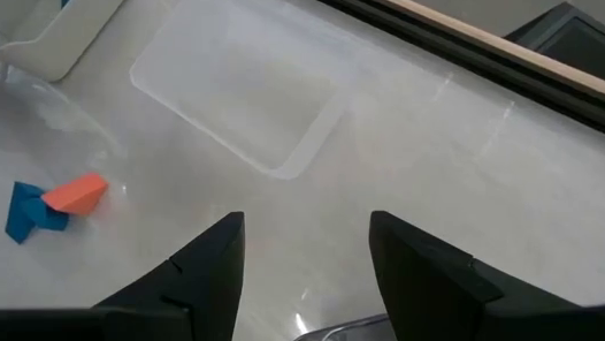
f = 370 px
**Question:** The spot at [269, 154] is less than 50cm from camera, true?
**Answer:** yes

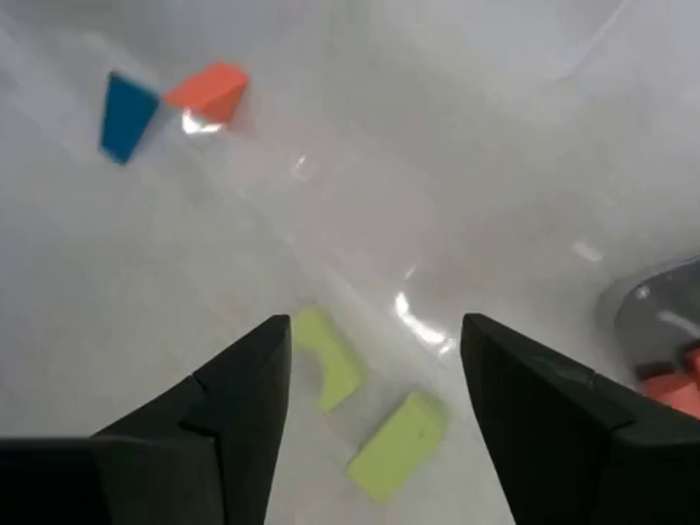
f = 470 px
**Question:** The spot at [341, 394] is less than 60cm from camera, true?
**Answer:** yes

